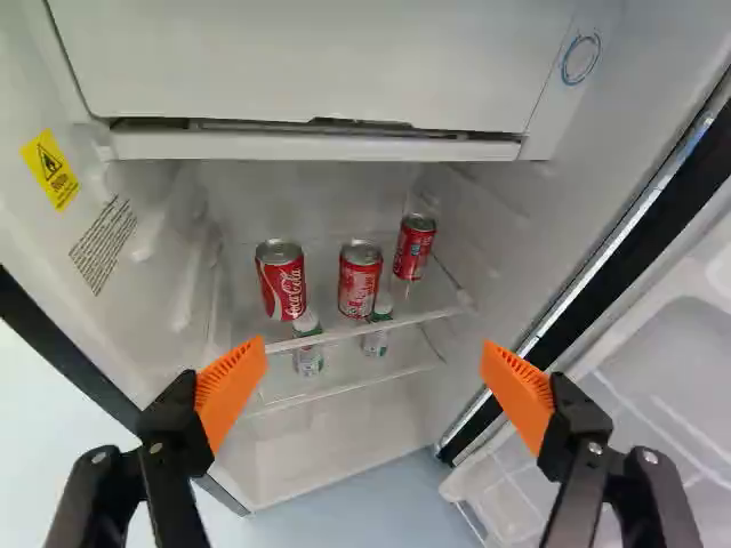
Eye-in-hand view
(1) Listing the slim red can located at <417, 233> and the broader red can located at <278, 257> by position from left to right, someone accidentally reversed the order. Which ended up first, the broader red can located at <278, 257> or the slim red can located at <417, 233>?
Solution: the slim red can
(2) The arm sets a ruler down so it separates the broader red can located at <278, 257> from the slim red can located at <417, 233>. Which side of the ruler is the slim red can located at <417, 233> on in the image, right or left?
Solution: right
